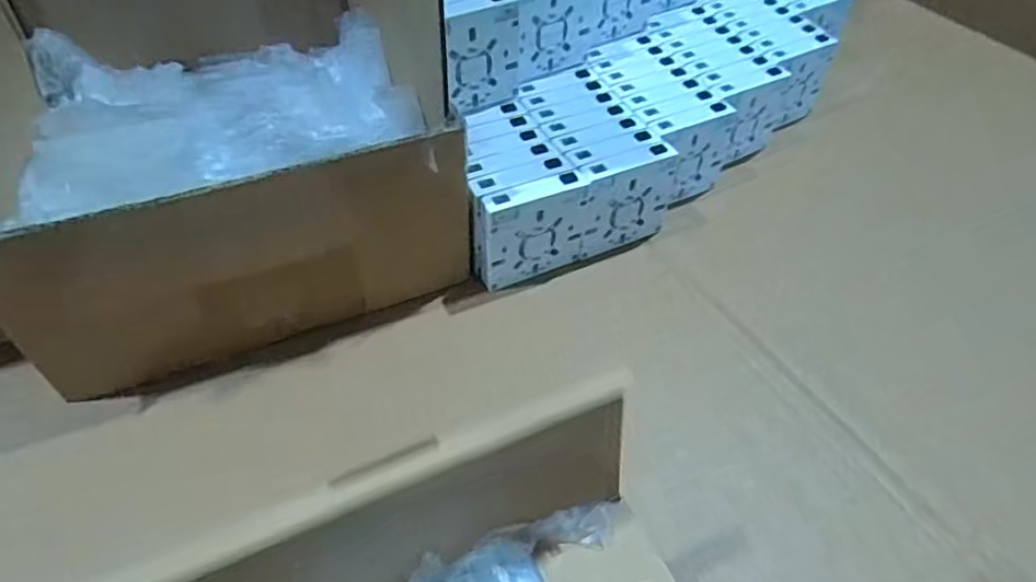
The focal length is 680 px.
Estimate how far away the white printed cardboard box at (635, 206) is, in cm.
56.9
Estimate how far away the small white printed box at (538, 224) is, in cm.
53.9
